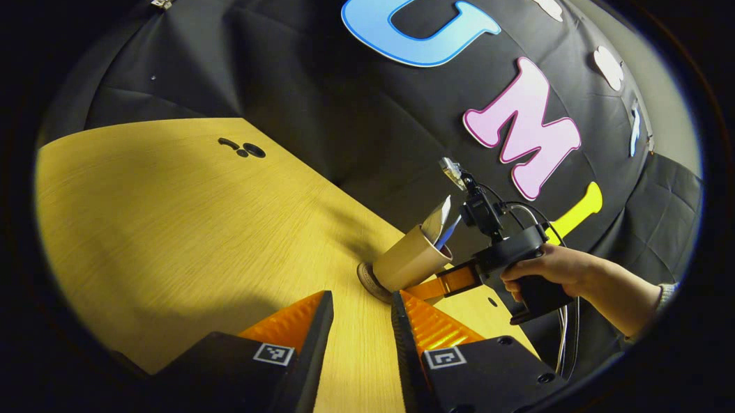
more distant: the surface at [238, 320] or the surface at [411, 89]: The surface at [411, 89]
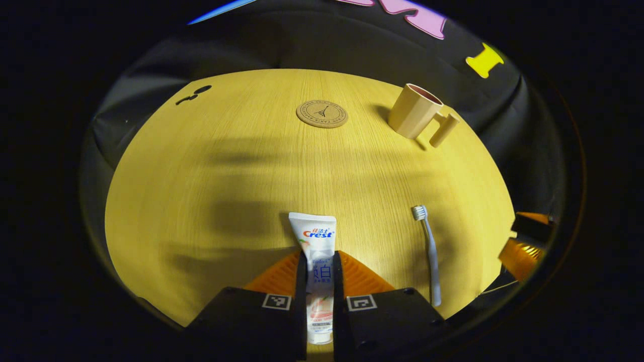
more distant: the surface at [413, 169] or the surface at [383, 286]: The surface at [413, 169]
